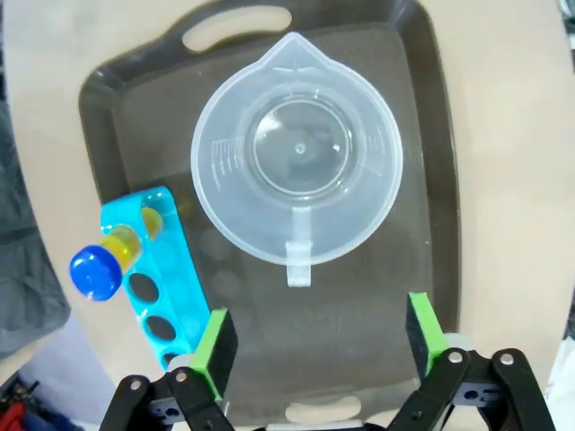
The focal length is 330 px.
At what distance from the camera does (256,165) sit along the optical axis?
25.0cm

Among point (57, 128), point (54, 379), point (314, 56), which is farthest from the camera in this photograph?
point (54, 379)

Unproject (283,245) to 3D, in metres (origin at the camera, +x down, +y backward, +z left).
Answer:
(0.013, -0.165, 0.003)

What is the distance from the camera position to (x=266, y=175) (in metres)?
0.256

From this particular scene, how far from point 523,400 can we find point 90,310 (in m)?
0.393

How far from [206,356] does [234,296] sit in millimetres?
184

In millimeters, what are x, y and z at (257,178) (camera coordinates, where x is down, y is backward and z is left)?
(-31, -235, 23)

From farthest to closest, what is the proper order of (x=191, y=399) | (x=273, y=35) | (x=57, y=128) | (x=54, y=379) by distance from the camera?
(x=54, y=379)
(x=57, y=128)
(x=273, y=35)
(x=191, y=399)

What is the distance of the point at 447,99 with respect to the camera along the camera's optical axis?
0.207 metres

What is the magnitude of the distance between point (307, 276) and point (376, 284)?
12.6 centimetres

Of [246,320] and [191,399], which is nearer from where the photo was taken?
[191,399]

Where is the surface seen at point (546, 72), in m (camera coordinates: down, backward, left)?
(-0.141, -0.216, -0.244)

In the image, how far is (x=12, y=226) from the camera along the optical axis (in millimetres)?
316

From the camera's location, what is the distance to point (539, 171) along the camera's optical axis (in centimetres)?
24.6

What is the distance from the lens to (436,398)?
74mm

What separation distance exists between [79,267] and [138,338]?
197 millimetres

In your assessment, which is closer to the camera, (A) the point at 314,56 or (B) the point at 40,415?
(A) the point at 314,56

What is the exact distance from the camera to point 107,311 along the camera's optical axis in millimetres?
316

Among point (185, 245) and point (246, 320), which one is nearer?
point (185, 245)

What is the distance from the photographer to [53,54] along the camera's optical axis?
233 mm

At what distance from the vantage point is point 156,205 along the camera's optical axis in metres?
0.241

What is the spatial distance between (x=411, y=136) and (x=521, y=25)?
0.167 m

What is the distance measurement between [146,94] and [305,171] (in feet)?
0.487
